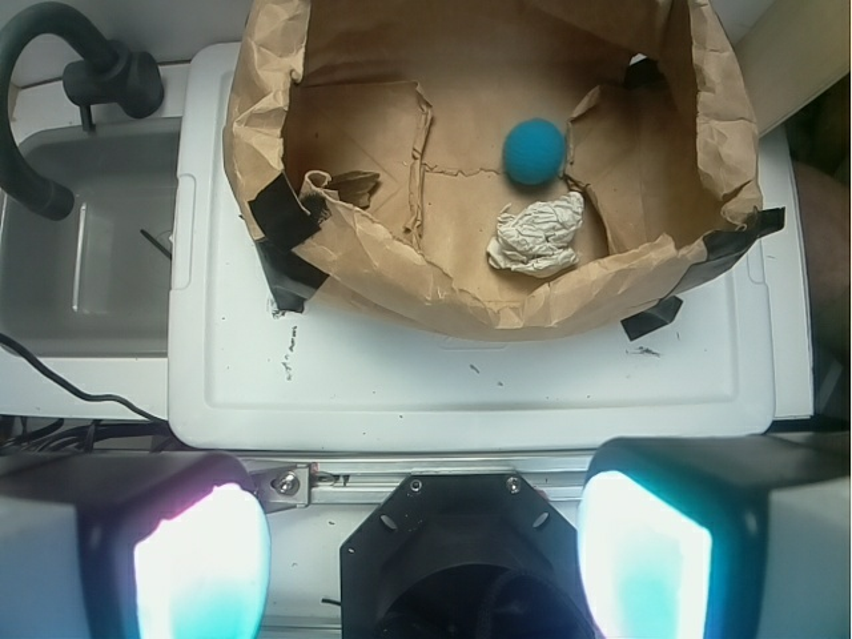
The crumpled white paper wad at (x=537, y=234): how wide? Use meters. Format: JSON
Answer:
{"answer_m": 0.049}
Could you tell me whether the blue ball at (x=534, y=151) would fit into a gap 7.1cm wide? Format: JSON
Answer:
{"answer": true}
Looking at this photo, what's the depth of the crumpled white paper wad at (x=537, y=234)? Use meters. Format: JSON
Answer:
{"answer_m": 0.264}
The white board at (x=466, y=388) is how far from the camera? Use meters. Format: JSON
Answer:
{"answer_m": 0.284}
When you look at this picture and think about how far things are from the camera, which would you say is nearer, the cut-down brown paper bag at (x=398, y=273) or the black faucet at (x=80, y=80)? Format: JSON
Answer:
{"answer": "cut-down brown paper bag"}
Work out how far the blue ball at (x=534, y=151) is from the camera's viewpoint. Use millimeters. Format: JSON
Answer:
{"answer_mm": 273}
